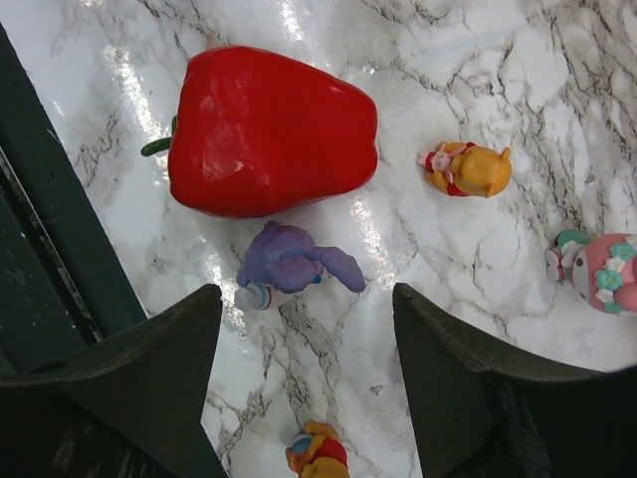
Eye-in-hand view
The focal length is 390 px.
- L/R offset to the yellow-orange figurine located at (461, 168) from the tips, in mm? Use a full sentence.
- Seen from the wrist camera, the yellow-orange figurine located at (461, 168) is offset from the fingertips by 74 millimetres to the right.
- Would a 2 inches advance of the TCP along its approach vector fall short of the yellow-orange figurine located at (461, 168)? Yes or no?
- yes
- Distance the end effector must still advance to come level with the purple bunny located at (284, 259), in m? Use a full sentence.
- The along-axis distance from the fingertips to the purple bunny located at (284, 259) works out to 0.014 metres.
